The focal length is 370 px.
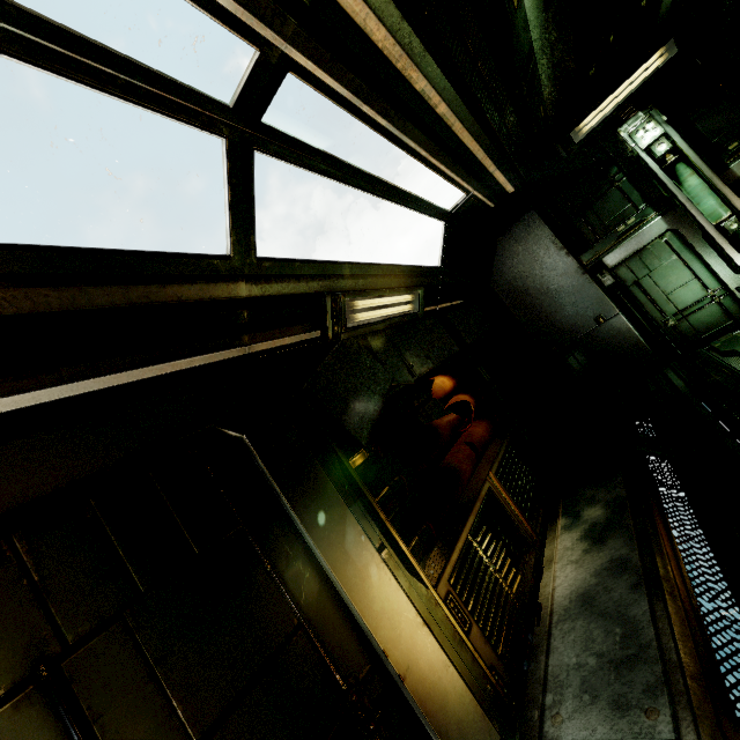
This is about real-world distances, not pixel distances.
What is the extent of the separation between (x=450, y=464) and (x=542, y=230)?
244 inches

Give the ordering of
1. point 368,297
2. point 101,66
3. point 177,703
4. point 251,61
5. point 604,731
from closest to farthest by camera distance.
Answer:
point 177,703, point 101,66, point 251,61, point 604,731, point 368,297

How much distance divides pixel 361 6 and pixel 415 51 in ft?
1.87

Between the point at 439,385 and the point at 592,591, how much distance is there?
2.12 m

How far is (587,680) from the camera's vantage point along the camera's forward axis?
2.16m

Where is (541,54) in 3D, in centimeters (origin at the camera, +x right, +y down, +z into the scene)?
(199, -365, 428)

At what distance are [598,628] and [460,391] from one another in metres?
2.58

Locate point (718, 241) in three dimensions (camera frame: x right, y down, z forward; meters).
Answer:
(5.60, -2.07, 5.94)

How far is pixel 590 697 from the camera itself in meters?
2.06

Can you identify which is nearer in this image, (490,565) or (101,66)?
(101,66)

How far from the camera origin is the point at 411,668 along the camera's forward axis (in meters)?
1.80

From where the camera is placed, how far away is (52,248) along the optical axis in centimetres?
137

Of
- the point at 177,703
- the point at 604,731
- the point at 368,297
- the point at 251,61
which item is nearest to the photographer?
the point at 177,703

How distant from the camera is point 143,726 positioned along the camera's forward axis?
1.17 meters

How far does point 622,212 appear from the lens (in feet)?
22.6

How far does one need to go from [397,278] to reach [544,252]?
5.09m

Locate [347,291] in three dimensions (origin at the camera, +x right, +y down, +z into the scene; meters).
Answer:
(-0.19, -0.67, 3.18)

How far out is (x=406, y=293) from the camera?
4.28m

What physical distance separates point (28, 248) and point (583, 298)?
8.32 metres

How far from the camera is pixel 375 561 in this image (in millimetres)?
1994

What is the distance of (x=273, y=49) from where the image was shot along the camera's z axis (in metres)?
1.72

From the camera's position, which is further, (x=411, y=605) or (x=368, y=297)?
(x=368, y=297)

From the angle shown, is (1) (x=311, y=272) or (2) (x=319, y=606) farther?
(1) (x=311, y=272)
